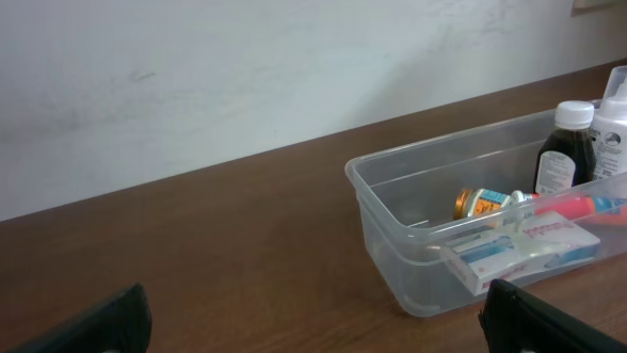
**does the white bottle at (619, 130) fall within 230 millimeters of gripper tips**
Nope

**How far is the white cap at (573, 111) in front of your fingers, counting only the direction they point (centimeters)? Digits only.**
26.0

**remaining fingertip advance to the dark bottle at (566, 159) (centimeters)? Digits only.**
25.5

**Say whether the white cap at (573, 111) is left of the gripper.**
Nope

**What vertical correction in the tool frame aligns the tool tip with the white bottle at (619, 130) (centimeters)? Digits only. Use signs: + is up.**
-3.2

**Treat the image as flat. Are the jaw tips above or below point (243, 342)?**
Above

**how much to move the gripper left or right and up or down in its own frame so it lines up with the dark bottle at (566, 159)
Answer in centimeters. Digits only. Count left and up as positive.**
[-25.4, -6.6]

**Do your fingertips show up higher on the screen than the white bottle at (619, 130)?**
Nope

